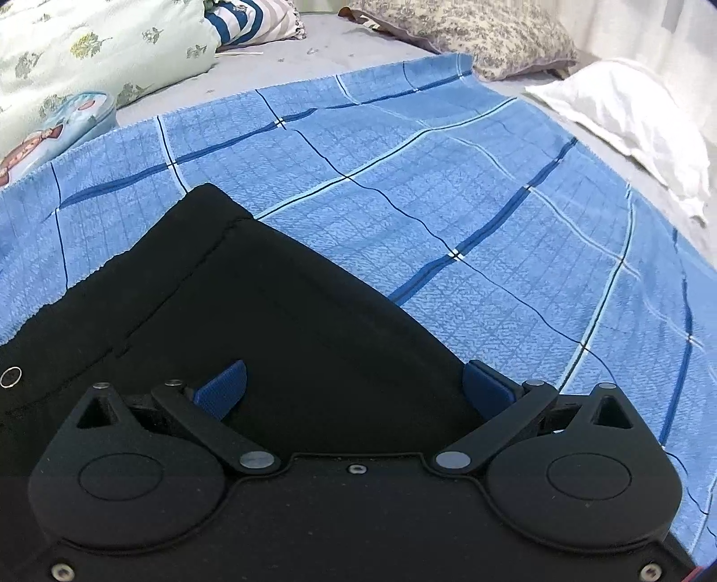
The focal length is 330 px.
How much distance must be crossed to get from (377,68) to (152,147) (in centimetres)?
29.5

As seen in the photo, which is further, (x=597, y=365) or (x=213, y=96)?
(x=213, y=96)

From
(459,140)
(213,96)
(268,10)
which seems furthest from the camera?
(268,10)

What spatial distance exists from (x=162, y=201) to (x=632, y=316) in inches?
14.50

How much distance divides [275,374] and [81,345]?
0.378 ft

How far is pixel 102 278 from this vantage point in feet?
0.520

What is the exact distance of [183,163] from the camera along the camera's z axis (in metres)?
0.245

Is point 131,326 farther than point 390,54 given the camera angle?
No

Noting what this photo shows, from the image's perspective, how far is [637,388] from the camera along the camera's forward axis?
0.517ft

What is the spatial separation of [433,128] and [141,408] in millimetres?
328

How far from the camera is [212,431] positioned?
69mm

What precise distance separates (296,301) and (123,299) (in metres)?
0.100

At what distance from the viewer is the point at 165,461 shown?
53mm

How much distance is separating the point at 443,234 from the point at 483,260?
0.032 metres

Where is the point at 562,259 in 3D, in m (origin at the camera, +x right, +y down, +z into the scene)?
(0.151, -0.015, 0.217)

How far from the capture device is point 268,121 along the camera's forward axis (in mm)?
292

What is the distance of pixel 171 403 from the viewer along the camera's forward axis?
0.256ft

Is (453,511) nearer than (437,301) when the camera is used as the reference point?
Yes

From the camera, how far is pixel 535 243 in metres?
0.224

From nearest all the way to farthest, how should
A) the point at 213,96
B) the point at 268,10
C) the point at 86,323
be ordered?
the point at 86,323 < the point at 213,96 < the point at 268,10

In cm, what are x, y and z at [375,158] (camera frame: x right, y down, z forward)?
(1.4, -10.1, 26.7)

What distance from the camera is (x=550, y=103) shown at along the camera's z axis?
50.9 cm

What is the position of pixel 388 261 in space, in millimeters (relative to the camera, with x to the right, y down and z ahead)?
(18, -11, 200)
